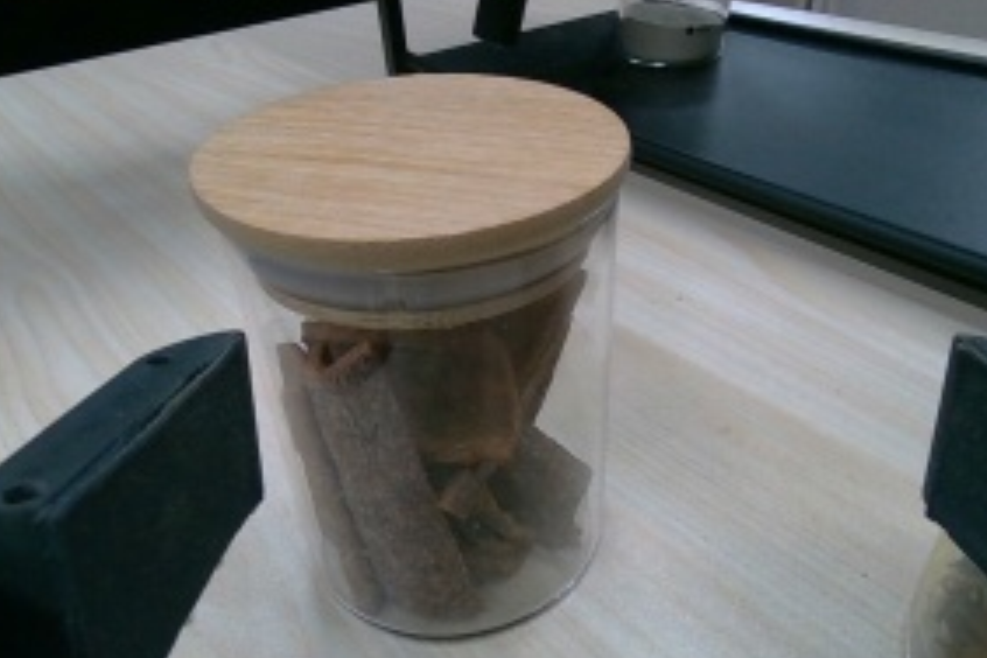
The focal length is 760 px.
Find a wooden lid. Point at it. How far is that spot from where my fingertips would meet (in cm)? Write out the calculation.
Where the fingertips would meet: pixel (580, 357), depth ~ 11.2 cm
Wooden lid: pixel (414, 173), depth ~ 11.1 cm
Ahead = object depth - fingertip depth = 11.1 - 11.2 = -0.1 cm
Right of the fingertips ~ -2.4 cm
Down from the fingertips ~ -2.7 cm
Total distance = sqrt(ahead**2 + right**2 + down**2) = sqrt((-0.1)**2 + (-2.4)**2 + (-2.7)**2) = 3.6 cm
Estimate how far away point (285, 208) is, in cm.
10.3
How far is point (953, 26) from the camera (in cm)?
151.9
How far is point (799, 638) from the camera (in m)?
0.142
